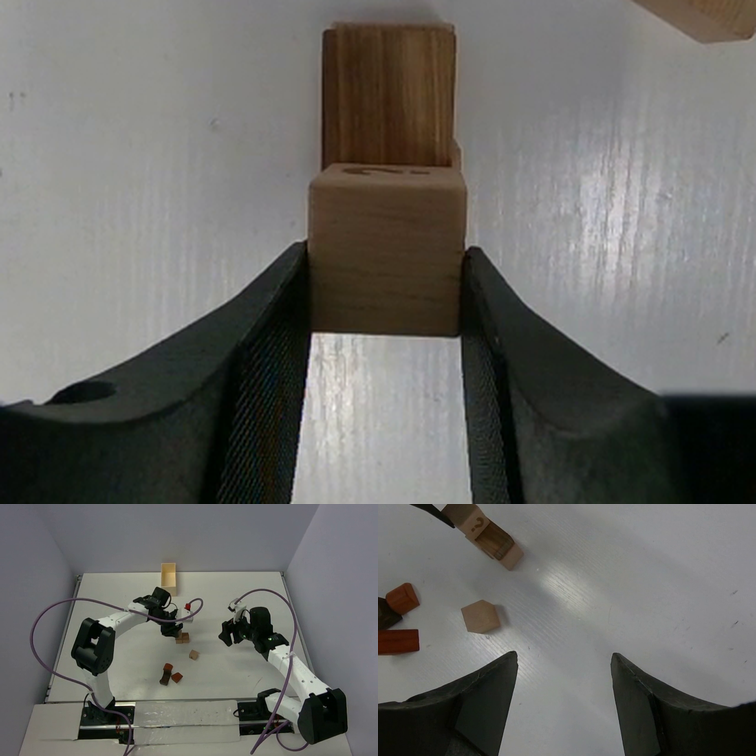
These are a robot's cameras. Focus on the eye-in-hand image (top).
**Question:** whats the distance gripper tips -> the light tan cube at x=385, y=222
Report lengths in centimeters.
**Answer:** 2 centimeters.

